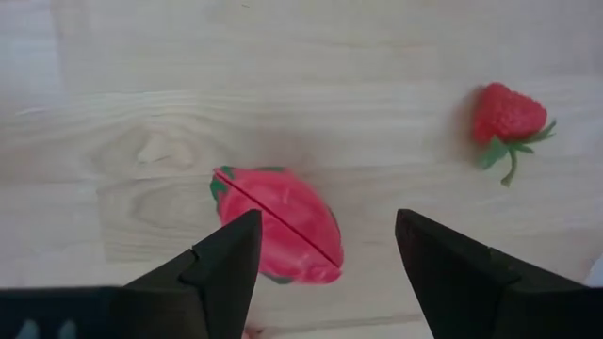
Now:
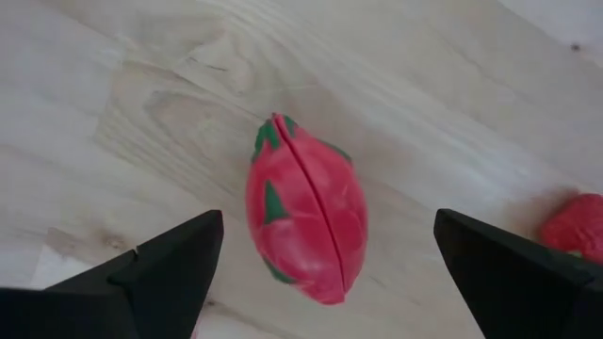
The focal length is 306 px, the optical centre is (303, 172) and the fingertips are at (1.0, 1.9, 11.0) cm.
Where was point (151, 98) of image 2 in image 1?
[130, 206]
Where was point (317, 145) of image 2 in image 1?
[254, 175]
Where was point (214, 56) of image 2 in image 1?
[155, 151]
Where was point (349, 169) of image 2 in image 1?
[286, 176]
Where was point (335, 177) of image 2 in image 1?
[279, 189]
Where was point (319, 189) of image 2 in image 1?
[268, 205]
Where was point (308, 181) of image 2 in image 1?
[258, 204]
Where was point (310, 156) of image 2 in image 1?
[252, 185]
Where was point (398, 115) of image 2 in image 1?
[313, 112]
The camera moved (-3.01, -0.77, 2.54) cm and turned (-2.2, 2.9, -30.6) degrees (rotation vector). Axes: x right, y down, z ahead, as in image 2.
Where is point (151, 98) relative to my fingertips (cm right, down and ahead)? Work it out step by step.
Match in image 1: (130, 206)
Lens distortion: small
Corrected for the turn = (130, 206) rotated by (2.2, -2.9, 30.6) degrees = (119, 96)
Disparity in x = 119 - 151 = -32 px
Pixels from centre = 119 - 303 = -184 px
Depth = (focal length * move right - pixels from centre * move ahead) / disparity = (306 * (-3.01) - (-184) * 2.54) / (-32) = (-921.06 - (-467.36)) / (-32) = -453.7 / (-32) = 14.2 cm
Right of the camera = (x - centre x) * depth / focal length = (151 - 303) * 14.2 / 306 = -7.1 cm
Down from the camera = (y - centre y) * depth / focal length = (98 - 172) * 14.2 / 306 = -3.4 cm
From the fingertips = (right, down, depth) - fingertips = (-7.1, -3.4, 14.2) - (1.0, 1.9, 11.0) = (-8.1, -5.3, 3.2) cm
Would closing now pinch that exact spot? no
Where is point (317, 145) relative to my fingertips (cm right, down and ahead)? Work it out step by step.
Match in image 1: (254, 175)
Lens distortion: small
Corrected for the turn = (254, 175) rotated by (2.2, -2.9, 30.6) degrees = (247, 134)
Disparity in x = 247 - 317 = -70 px
Pixels from centre = 247 - 303 = -56 px
Depth = (focal length * move right - pixels from centre * move ahead) / disparity = (306 * (-3.01) - (-56) * 2.54) / (-70) = (-921.06 - (-142.24)) / (-70) = -778.82 / (-70) = 11.1 cm
Right of the camera = (x - centre x) * depth / focal length = (317 - 303) * 11.1 / 306 = 0.5 cm
Down from the camera = (y - centre y) * depth / focal length = (145 - 172) * 11.1 / 306 = -1.0 cm
From the fingertips = (right, down, depth) - fingertips = (0.5, -1.0, 11.1) - (1.0, 1.9, 11.0) = (-0.5, -2.9, 0.1) cm
Would closing now pinch that exact spot? no
